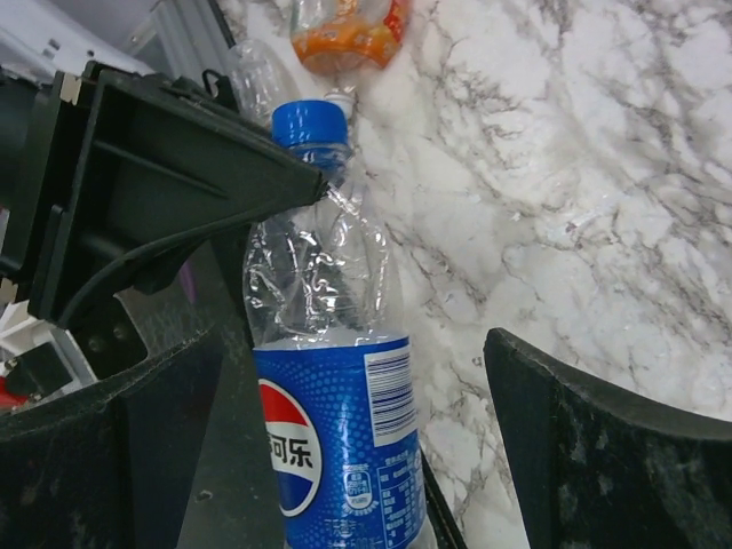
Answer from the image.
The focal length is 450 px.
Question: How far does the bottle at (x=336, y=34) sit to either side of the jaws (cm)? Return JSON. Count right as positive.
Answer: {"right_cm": -2.4}

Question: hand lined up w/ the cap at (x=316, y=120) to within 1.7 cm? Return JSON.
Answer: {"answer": false}

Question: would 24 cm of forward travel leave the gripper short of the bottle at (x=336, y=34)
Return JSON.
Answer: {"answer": true}

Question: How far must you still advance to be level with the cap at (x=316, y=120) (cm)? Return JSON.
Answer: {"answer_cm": 7.2}

